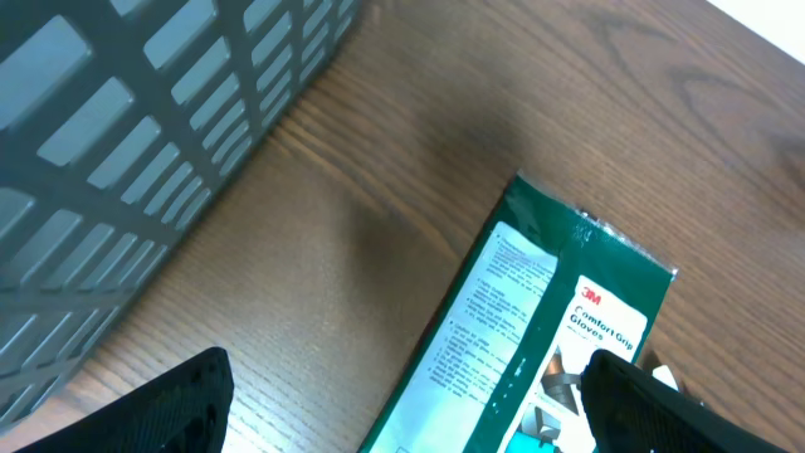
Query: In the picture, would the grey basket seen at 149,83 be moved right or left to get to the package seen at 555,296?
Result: Right.
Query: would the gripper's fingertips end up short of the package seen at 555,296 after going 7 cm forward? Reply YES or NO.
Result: YES.
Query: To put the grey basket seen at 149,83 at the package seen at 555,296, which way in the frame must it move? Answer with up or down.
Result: Down.
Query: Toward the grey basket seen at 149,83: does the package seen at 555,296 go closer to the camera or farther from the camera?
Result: Closer.
